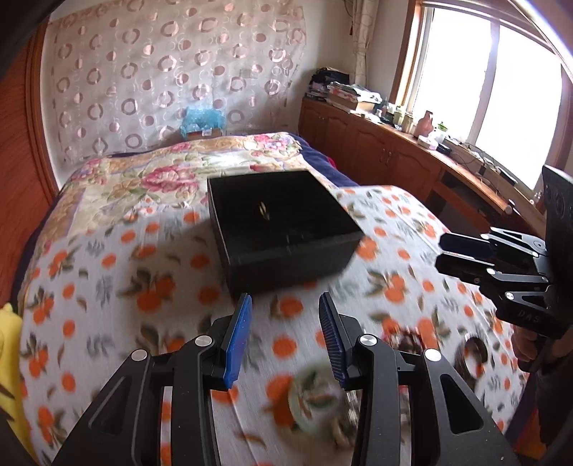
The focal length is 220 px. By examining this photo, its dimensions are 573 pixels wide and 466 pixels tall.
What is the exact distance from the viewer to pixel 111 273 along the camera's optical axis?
182 mm

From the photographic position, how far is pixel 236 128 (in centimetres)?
177.1

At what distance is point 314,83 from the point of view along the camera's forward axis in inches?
67.20

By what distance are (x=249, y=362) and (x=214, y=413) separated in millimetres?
52

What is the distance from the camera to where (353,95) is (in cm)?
133.9

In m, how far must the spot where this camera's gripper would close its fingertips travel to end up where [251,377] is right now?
0.074

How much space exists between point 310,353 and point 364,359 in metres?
0.109

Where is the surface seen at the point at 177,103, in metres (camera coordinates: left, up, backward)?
(0.901, 1.160, -1.392)

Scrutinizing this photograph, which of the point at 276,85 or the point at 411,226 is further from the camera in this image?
the point at 276,85

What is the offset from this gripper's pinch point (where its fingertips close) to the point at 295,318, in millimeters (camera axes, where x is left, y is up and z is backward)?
(-9, -31, -58)

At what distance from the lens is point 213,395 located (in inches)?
5.10

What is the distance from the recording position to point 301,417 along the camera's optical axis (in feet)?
0.416

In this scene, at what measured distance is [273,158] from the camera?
43.29 inches

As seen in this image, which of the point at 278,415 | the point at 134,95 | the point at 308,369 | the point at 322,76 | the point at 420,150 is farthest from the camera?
the point at 322,76

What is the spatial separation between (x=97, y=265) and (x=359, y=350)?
0.875 ft

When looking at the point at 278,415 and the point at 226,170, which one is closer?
the point at 278,415

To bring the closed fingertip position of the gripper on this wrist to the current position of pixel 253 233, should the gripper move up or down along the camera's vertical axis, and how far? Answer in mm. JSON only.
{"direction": "up", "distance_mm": 47}

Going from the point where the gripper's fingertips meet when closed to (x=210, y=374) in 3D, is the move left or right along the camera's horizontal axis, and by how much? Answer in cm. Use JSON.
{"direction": "left", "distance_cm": 2.6}

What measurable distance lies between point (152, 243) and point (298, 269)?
168 millimetres

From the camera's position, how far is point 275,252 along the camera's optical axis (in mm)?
166

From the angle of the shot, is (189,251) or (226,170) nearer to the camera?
(189,251)

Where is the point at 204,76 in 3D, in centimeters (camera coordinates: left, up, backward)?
(67.6, 137.8, -133.7)

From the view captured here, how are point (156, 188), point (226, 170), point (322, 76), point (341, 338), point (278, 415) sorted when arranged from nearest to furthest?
point (341, 338) → point (278, 415) → point (156, 188) → point (226, 170) → point (322, 76)

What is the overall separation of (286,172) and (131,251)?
0.208 metres

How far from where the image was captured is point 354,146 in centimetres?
151.6

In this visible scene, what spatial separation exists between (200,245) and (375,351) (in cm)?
21.0

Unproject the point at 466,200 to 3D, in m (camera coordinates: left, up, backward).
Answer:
(-1.006, 0.244, -0.909)
